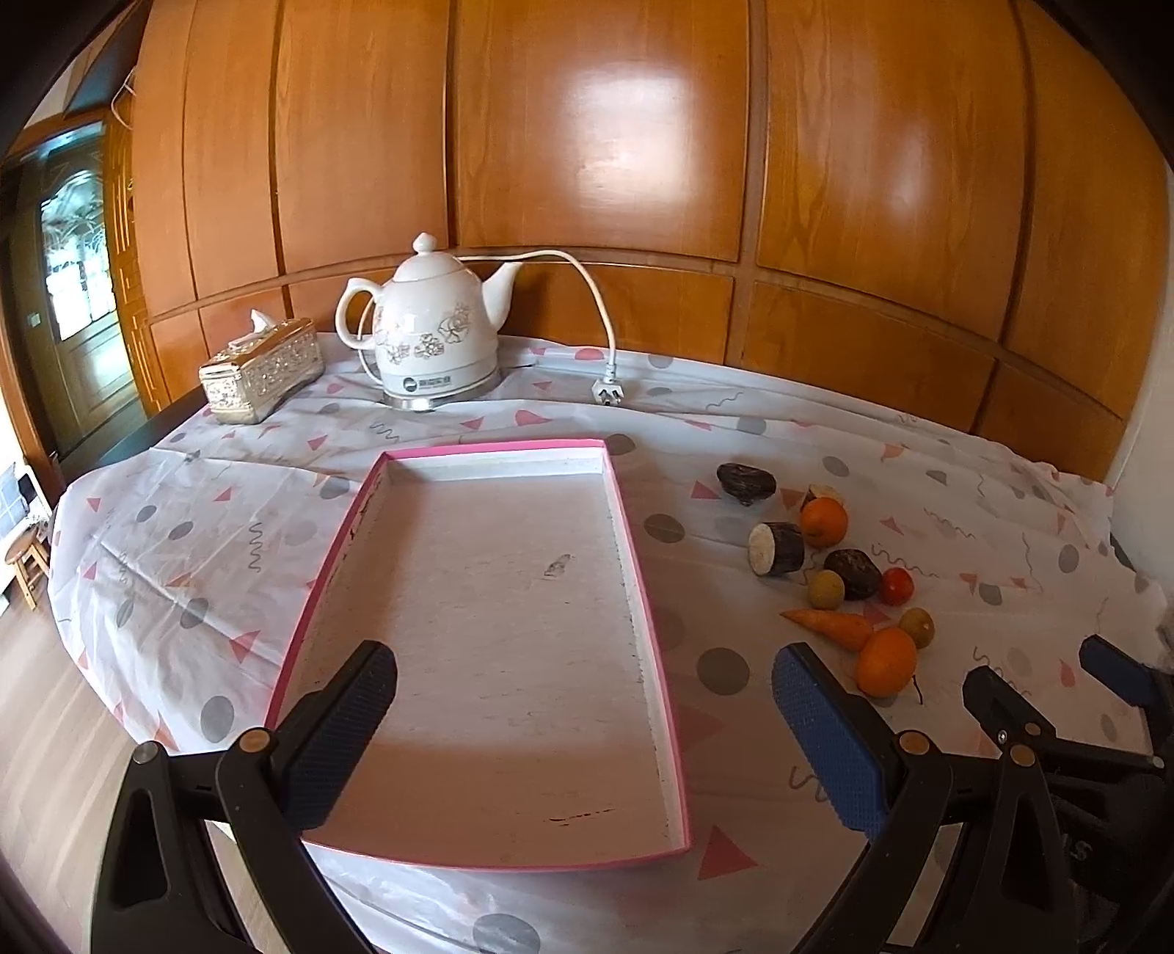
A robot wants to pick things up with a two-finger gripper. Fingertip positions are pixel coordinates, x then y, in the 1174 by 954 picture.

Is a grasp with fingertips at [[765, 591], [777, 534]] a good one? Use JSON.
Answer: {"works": true}

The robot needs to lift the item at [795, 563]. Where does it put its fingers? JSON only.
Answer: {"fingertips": [[734, 540], [813, 575]]}

